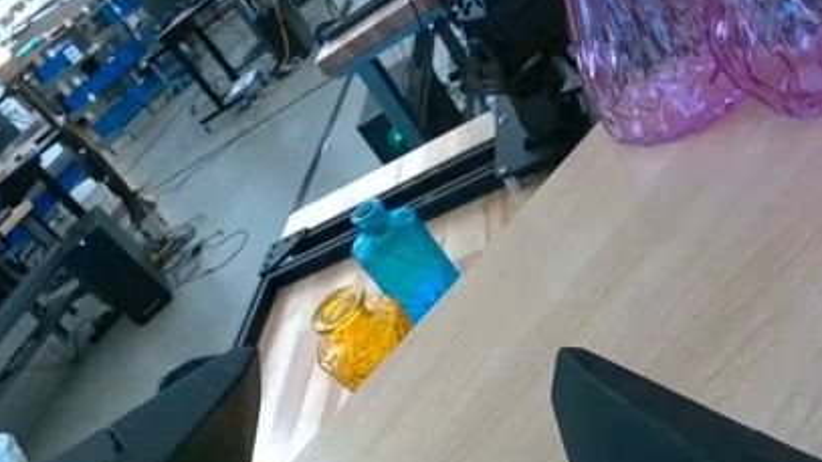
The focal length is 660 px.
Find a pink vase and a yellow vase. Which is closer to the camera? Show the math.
Pink vase: pixel (661, 89), depth ≈ 28.5 cm
Yellow vase: pixel (360, 319), depth ≈ 45.5 cm
Depths: 28.5 < 45.5
Answer: pink vase
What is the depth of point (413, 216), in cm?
53.9
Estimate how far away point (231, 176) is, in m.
4.60
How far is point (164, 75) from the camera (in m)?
5.58
